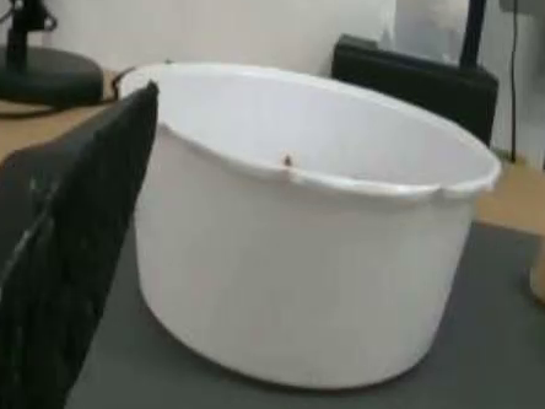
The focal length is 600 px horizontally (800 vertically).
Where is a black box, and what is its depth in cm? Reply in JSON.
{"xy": [459, 93], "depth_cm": 71.4}
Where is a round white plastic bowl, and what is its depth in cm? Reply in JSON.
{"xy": [308, 202], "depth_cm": 27.4}
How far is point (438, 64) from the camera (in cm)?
73.9
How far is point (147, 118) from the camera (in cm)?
12.1
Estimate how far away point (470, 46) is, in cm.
94.5
